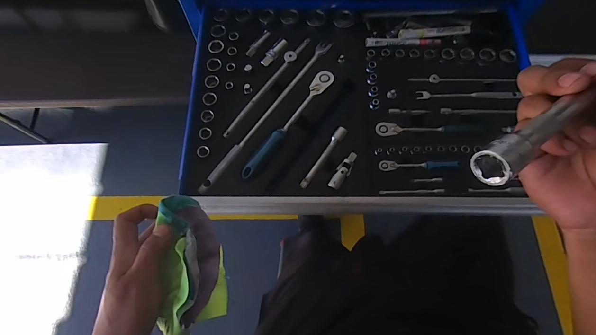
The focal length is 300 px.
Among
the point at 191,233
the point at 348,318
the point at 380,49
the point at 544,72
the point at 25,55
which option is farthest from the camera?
the point at 25,55

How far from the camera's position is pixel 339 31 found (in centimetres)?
55.5

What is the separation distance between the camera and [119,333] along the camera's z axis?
273 mm

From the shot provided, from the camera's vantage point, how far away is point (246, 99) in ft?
1.683

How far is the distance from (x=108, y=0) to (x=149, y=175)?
2.723 feet

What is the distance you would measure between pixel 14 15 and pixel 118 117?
534mm

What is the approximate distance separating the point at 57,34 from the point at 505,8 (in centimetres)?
171.0

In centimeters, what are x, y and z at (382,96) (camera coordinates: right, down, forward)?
(14.6, -12.3, 51.9)

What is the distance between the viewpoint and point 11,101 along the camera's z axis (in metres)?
1.212

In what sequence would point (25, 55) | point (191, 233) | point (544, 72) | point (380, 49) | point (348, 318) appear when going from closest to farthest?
point (544, 72), point (191, 233), point (348, 318), point (380, 49), point (25, 55)

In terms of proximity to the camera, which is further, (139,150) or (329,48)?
(139,150)

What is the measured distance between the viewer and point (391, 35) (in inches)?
22.54

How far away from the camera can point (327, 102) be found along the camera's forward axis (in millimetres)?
528

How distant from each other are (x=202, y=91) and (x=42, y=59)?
4.295 feet

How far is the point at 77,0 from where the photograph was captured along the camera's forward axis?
133.5 centimetres

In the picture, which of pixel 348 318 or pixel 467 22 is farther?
pixel 467 22

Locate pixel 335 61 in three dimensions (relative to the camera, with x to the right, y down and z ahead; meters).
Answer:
(0.069, -0.194, 0.544)

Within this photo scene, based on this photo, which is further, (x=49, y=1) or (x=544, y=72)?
(x=49, y=1)

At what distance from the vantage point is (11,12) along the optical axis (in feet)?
4.008

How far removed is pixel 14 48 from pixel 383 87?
1553 millimetres

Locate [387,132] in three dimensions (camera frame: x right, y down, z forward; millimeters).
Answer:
(150, -58, 502)

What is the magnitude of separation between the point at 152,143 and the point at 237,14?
1.199m

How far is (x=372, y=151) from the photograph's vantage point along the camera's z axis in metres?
0.490
